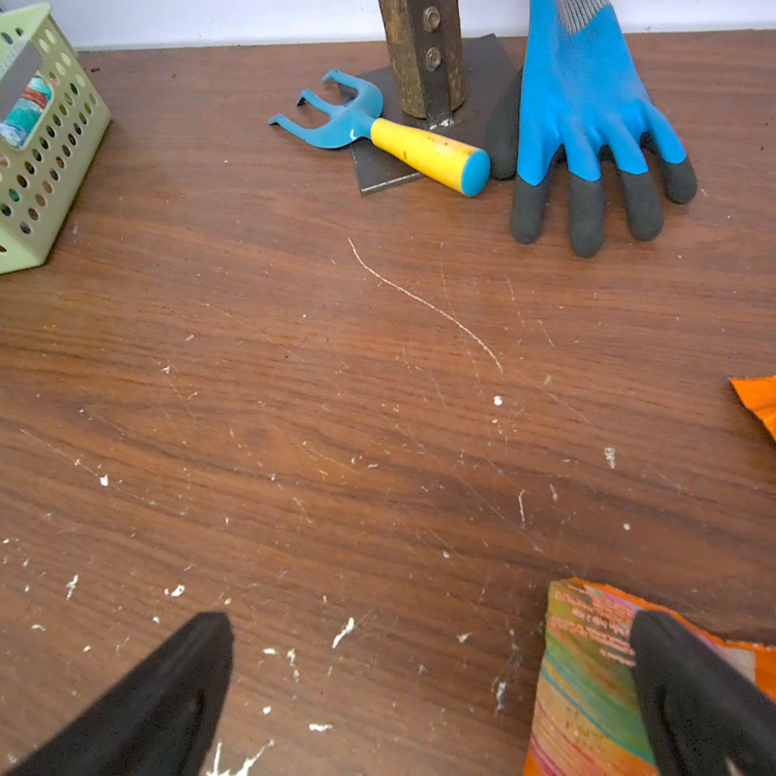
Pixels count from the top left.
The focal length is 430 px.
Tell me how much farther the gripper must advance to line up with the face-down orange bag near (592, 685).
approximately 3.1 centimeters
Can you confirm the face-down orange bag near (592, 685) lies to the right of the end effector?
yep
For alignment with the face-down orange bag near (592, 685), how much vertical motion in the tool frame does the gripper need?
6.5 centimeters down
